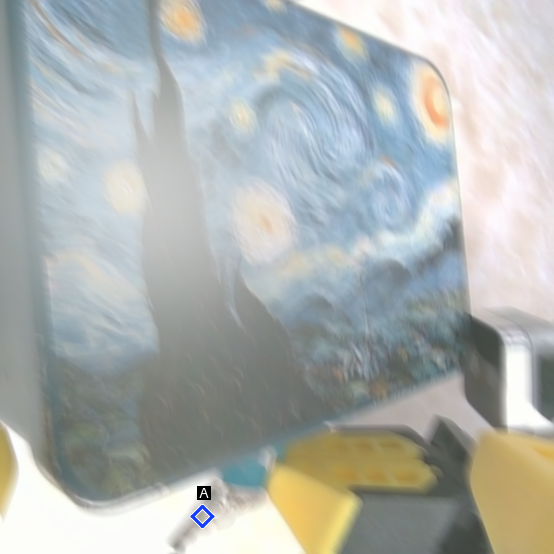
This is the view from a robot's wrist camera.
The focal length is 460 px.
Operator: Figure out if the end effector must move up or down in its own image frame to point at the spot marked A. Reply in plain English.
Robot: Shift down, then it points at the spot marked A.
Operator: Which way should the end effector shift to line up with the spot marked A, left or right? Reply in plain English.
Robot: Left, I think.
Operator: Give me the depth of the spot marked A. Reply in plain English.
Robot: 7.6 inches or so.
